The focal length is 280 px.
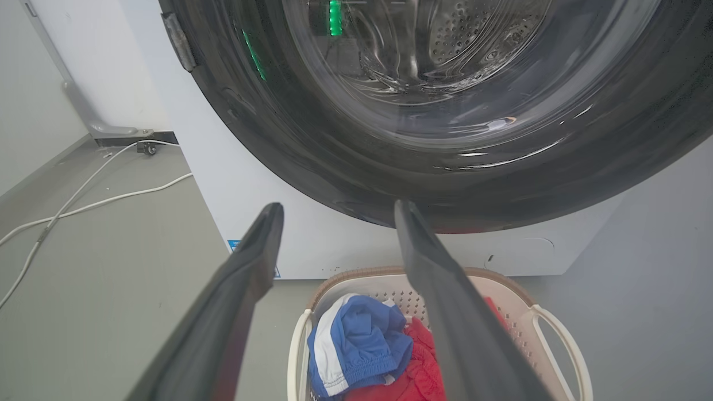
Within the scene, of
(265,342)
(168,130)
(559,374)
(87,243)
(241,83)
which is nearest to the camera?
(241,83)

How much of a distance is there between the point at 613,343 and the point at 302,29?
66.2 cm

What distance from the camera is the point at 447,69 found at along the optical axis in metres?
0.323

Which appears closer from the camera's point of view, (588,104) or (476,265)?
(588,104)

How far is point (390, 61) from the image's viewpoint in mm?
315

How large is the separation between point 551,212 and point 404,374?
277 millimetres

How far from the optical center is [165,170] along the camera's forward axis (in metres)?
0.880

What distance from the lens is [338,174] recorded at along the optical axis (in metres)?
0.327

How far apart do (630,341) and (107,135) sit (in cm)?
147.8

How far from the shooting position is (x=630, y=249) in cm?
60.1

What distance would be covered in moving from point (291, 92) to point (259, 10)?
0.075m

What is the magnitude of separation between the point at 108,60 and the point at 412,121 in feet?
3.265

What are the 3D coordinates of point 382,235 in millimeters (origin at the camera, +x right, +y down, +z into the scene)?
(41, 55, 447)

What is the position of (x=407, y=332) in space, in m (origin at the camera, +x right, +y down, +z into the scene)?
(0.080, 0.206, 0.447)

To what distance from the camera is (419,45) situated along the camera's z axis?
0.306m

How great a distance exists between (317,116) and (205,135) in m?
0.141

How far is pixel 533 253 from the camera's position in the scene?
48.3 cm

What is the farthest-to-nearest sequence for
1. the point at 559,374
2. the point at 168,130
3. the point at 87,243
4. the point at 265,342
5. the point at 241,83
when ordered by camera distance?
the point at 168,130, the point at 87,243, the point at 265,342, the point at 559,374, the point at 241,83

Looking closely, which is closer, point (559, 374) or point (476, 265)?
point (559, 374)

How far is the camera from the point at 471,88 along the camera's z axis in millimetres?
332

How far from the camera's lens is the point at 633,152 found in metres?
0.283

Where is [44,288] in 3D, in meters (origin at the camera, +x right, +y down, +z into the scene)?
(-0.675, 0.191, 0.569)

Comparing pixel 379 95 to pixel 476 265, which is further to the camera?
pixel 476 265
